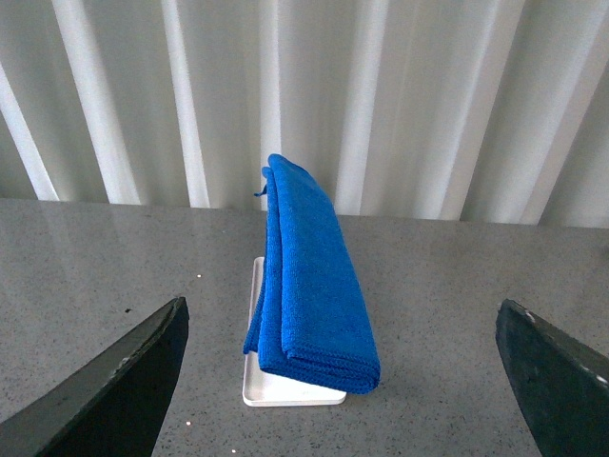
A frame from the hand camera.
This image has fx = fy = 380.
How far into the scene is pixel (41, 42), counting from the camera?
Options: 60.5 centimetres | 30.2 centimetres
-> 60.5 centimetres
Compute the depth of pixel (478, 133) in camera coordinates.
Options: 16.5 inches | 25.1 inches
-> 25.1 inches
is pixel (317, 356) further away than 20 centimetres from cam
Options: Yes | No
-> Yes
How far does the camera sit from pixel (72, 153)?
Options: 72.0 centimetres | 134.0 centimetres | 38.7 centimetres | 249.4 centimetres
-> 72.0 centimetres
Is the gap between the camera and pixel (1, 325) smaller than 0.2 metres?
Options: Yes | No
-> No
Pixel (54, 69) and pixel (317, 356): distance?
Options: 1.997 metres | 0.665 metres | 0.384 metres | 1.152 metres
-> 0.665 metres
